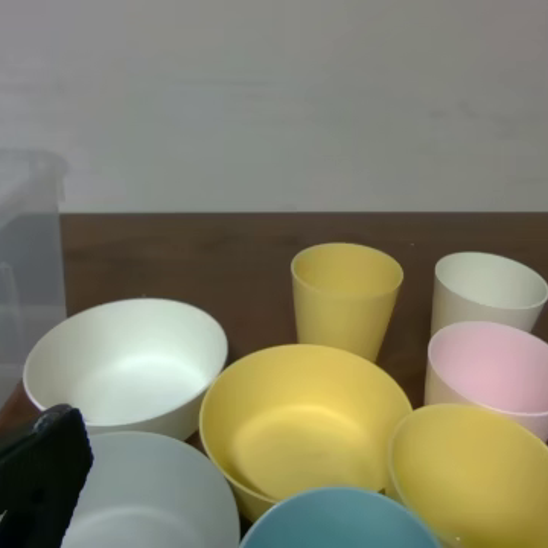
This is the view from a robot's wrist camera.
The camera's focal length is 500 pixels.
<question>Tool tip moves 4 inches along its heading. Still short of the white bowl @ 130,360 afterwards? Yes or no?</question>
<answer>Yes.</answer>
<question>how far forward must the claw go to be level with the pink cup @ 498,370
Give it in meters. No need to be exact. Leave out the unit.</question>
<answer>0.18</answer>
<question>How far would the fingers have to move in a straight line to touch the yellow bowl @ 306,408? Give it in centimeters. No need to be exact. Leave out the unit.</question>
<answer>25</answer>
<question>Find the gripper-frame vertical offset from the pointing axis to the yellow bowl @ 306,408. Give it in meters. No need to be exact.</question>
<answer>0.15 down</answer>
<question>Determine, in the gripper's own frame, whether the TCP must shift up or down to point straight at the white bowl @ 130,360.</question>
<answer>down</answer>
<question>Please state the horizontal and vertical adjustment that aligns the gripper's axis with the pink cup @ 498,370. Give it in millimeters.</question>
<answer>112 to the right, then 112 down</answer>
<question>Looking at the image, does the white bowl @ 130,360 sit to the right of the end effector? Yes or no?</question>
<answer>No.</answer>
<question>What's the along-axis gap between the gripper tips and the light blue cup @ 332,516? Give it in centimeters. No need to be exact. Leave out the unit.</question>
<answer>6</answer>
